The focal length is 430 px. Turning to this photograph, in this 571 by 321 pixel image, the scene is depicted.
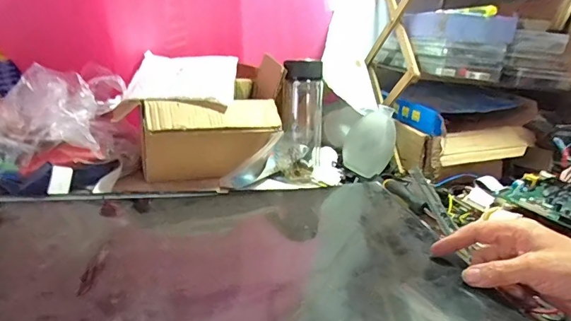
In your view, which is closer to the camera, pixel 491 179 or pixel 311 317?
pixel 491 179

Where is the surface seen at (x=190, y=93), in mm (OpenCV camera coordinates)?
(-151, -106, 682)

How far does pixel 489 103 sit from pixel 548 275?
0.538 m

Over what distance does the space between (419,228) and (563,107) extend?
0.551 m

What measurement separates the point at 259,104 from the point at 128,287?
0.377 meters

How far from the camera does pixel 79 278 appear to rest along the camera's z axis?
0.411m

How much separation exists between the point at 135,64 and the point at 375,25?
0.516 m

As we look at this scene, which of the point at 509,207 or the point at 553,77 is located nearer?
the point at 509,207

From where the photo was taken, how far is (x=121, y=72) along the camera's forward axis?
0.787 m

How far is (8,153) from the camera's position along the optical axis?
61.6 cm

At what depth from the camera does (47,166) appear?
61.3 cm

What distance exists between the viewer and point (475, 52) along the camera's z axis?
2.397 ft

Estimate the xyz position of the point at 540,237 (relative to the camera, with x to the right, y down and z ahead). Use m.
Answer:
(0.235, 0.071, 0.397)

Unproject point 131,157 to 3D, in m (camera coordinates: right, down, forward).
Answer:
(-0.254, -0.005, 0.708)

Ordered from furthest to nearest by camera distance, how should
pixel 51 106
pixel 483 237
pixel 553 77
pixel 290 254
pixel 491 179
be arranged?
1. pixel 290 254
2. pixel 553 77
3. pixel 491 179
4. pixel 51 106
5. pixel 483 237

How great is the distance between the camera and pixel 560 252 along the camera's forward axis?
0.378 meters

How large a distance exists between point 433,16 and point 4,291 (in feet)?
2.317

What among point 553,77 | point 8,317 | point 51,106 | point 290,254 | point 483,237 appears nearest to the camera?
point 8,317

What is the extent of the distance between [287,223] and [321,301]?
1.820 feet

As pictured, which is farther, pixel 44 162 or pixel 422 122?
pixel 422 122

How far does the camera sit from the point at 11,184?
62.7 centimetres

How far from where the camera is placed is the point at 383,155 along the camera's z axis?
79.0cm

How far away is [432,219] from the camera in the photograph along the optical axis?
636 millimetres
